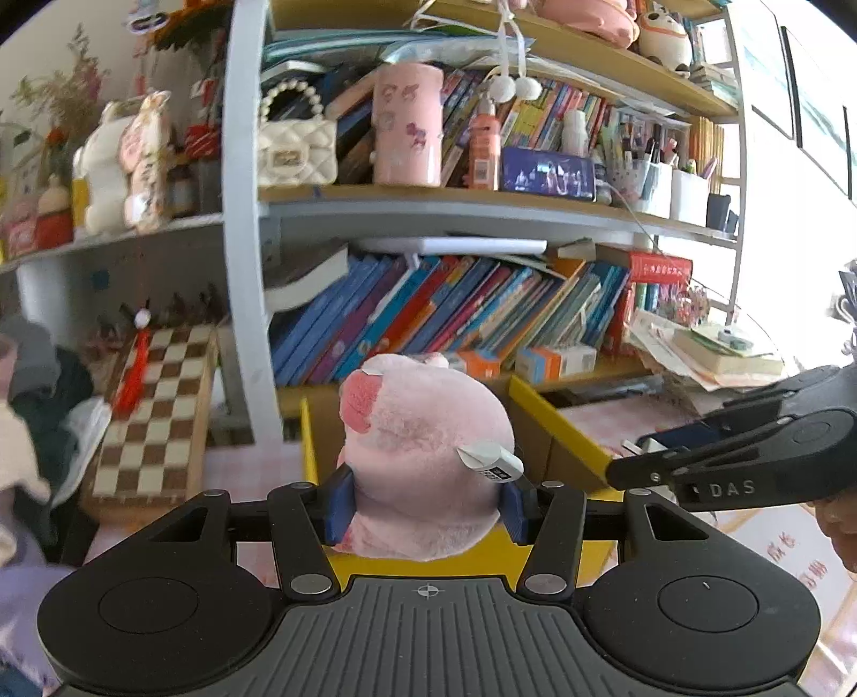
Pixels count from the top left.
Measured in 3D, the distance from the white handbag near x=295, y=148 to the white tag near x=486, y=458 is 446 millimetres.
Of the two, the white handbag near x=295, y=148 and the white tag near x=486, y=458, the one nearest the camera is the white tag.
